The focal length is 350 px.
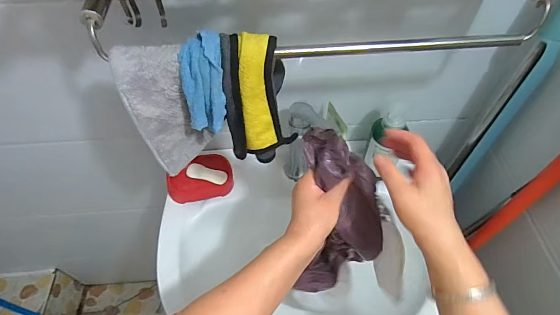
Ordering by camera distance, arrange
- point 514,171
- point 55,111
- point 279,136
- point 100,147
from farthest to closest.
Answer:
point 100,147
point 55,111
point 514,171
point 279,136

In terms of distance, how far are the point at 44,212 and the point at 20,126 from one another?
36.8cm

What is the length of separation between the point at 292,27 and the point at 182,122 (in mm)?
245

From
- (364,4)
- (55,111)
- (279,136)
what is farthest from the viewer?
(55,111)

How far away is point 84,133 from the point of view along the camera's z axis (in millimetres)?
1383

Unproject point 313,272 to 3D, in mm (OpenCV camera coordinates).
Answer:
(53, 181, 552)

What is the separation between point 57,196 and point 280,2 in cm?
131.0

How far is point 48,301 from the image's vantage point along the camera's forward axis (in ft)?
4.062

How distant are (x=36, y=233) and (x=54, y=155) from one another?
32.3cm

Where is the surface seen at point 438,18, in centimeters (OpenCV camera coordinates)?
(25.9, -22.7, 57.3)

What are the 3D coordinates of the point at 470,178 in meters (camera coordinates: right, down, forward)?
(0.415, 0.046, 0.763)

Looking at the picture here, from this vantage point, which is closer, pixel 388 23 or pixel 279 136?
pixel 279 136

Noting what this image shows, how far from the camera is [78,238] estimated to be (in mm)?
1480

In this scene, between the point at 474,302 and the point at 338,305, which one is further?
the point at 338,305

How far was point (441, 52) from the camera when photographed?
2.046ft

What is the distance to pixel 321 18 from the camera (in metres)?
0.565

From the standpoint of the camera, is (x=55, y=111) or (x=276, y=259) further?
(x=55, y=111)

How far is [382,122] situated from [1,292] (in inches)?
57.14

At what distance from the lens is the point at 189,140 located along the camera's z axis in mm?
515

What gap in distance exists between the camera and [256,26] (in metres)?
0.567

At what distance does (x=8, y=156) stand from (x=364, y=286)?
1.290m

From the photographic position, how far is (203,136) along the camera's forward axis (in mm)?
541

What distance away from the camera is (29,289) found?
1223 millimetres
